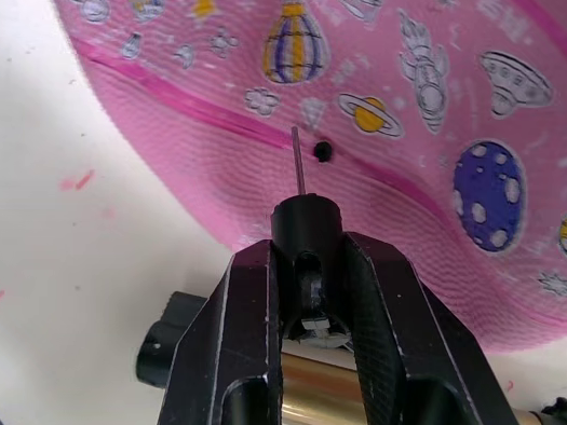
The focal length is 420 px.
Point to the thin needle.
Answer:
(297, 162)

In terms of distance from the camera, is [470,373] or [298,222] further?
[298,222]

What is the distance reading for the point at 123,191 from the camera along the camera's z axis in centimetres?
21.5

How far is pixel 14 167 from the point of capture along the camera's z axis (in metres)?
0.227

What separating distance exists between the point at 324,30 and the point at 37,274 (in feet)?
0.644

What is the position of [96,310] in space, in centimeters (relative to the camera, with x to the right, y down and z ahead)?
(-9.6, 5.0, 21.3)

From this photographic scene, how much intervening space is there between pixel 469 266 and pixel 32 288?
21.5 cm

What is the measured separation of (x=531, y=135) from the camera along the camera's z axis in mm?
88

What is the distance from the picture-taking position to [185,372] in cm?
6.0

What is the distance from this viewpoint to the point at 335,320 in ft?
0.286

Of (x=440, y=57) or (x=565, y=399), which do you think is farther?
(x=565, y=399)

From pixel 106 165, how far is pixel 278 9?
0.143m

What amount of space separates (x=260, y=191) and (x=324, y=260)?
42 millimetres

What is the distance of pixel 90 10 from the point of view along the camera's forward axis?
11.0 centimetres

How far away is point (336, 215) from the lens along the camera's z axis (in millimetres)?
105

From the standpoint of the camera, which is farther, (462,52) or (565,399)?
(565,399)

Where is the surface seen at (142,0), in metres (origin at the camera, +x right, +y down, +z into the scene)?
(-0.037, -0.055, 0.109)

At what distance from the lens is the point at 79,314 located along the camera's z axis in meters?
0.214
